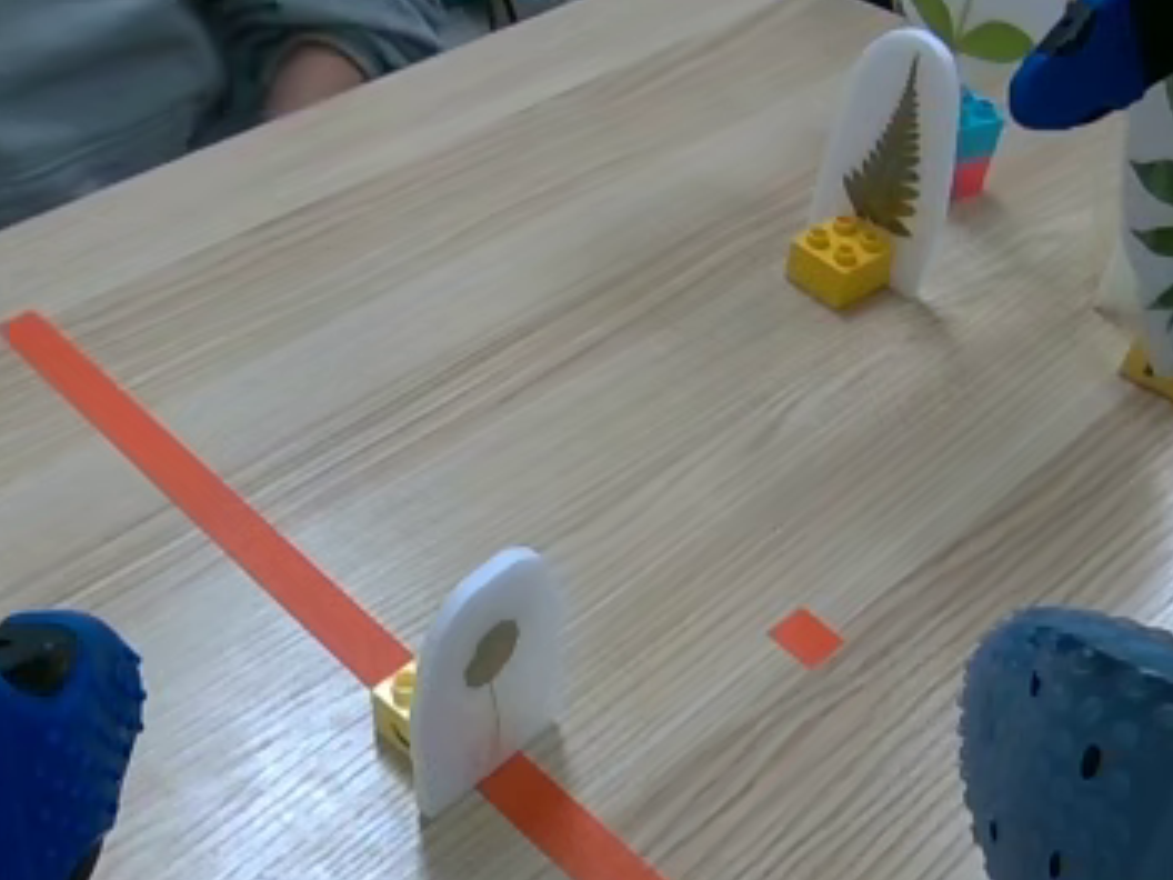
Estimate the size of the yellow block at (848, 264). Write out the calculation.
Actual size ≈ 4.0 cm
Edges: (802, 235), (881, 284)
Apparent size = √((881 − 802)² + (284 − 235)²) = 93 px
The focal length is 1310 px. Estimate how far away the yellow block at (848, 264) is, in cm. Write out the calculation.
Depth = focal length × actual size / apparent size = 1310 × 4.0 / 93 = 56.3 cm
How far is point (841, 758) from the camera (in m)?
0.41
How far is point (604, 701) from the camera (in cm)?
42.5
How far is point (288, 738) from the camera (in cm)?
41.4
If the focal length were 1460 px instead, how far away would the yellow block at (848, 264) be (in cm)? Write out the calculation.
Depth = focal length × actual size / apparent size = 1460 × 4.0 / 93 = 62.8 cm
